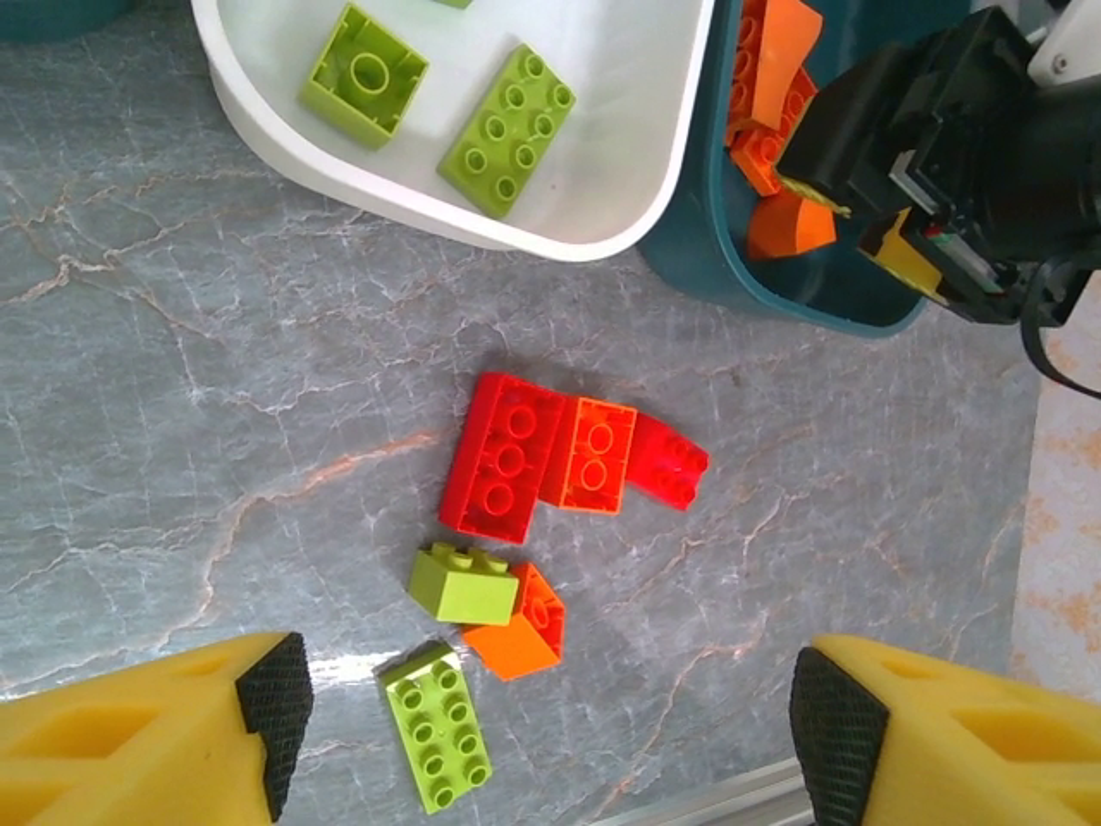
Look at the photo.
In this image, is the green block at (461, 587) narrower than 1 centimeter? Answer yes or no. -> No
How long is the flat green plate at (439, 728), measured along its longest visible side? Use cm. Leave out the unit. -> 6.5
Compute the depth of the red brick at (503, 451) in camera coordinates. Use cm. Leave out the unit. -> 27.4
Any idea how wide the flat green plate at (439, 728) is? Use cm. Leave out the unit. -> 3.1
